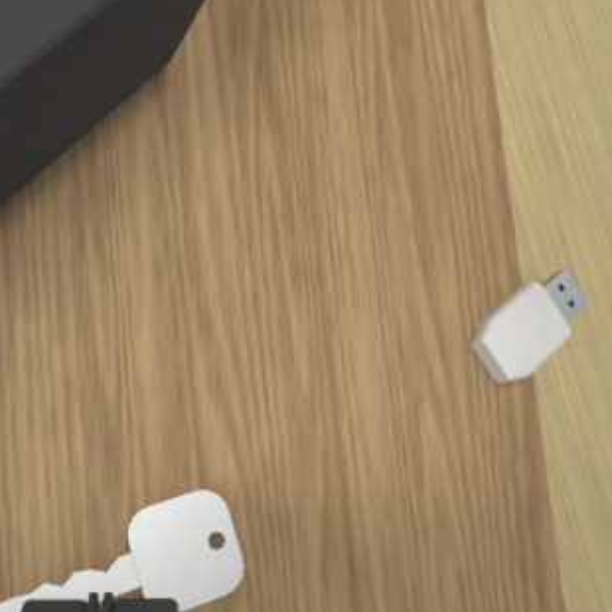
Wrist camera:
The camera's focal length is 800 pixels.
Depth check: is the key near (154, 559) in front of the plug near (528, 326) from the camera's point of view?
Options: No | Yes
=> Yes
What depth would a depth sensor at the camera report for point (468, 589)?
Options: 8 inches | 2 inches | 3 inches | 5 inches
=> 8 inches
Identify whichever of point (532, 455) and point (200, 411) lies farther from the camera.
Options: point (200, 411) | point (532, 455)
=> point (532, 455)
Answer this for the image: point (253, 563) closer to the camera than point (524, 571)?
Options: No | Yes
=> Yes
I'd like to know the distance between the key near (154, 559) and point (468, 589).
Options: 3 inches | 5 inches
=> 3 inches
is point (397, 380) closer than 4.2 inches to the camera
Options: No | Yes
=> No
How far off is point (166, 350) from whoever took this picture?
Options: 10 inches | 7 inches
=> 7 inches
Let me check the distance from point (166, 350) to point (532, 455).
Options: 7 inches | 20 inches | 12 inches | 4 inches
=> 4 inches
